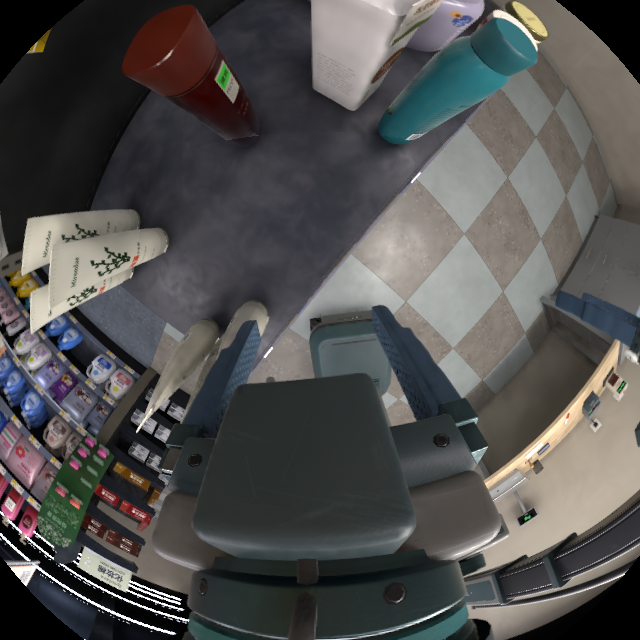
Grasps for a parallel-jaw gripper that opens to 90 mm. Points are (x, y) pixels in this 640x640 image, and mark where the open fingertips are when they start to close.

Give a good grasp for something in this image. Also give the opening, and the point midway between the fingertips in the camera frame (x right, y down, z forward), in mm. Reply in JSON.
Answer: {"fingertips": [[446, 27], [514, 97]], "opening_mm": 59, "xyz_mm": [96, -152, 54]}

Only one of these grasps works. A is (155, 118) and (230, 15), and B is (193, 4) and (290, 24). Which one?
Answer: A

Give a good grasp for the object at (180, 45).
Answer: [[135, 82], [231, 57]]

